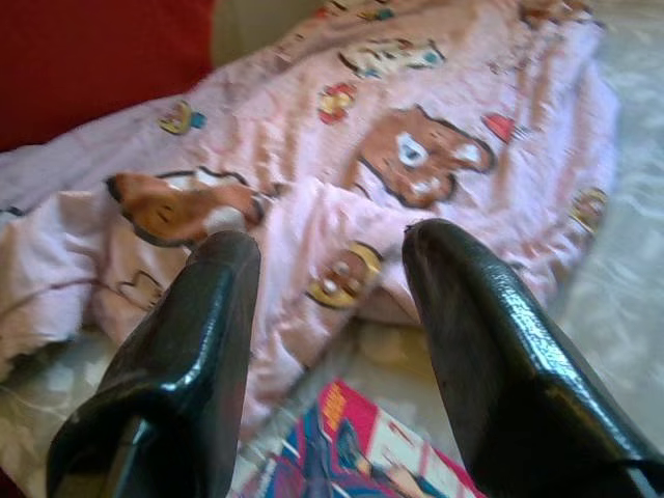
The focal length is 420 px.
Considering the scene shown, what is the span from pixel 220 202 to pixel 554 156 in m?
0.446

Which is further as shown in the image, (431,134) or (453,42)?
(453,42)

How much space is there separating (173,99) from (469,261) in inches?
32.09

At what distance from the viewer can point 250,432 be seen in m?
0.346

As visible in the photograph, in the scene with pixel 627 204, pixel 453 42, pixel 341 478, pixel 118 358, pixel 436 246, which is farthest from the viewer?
pixel 453 42

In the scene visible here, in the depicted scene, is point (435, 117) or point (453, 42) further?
point (453, 42)

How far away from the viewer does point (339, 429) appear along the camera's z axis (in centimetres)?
35.5

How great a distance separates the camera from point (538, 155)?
56.4 cm

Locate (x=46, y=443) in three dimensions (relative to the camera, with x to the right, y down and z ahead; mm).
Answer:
(-268, 190, 393)

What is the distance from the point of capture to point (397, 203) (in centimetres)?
52.8

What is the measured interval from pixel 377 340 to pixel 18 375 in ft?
1.230

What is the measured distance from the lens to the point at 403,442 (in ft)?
1.125

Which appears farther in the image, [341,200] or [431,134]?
[431,134]

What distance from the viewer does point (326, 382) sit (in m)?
0.390

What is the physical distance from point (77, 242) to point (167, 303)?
45.3cm

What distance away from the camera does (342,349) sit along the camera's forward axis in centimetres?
41.7

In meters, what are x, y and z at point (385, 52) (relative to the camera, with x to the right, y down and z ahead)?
(0.112, -0.385, 0.843)

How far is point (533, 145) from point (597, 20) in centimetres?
41.5

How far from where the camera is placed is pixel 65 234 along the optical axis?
439 mm

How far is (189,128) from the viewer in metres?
0.711

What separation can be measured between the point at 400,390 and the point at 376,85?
0.568 metres

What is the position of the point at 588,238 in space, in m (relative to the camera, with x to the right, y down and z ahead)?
(0.294, -0.005, 0.470)

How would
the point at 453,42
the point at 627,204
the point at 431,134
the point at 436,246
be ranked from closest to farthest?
the point at 436,246 → the point at 627,204 → the point at 431,134 → the point at 453,42
